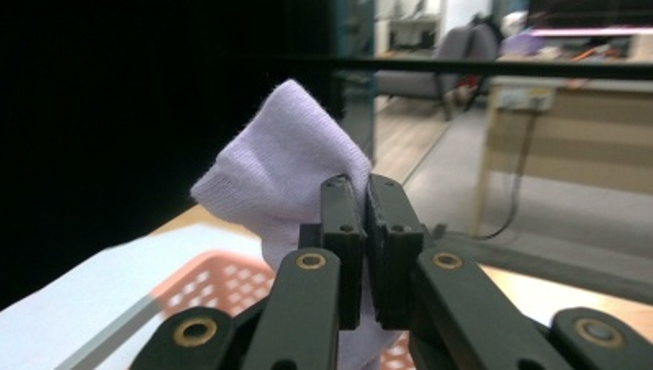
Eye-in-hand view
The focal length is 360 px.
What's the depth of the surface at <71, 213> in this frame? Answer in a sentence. From where the picture was taken, the surface at <71, 213> is about 1.1 m away.
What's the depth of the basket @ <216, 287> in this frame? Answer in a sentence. From where the picture was taken, the basket @ <216, 287> is about 0.3 m away.
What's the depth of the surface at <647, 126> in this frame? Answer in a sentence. From where the picture was taken, the surface at <647, 126> is about 1.1 m away.
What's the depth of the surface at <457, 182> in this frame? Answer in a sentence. From where the picture was taken, the surface at <457, 182> is about 2.1 m away.
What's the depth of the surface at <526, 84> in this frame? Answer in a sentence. From where the picture was taken, the surface at <526, 84> is about 1.2 m away.
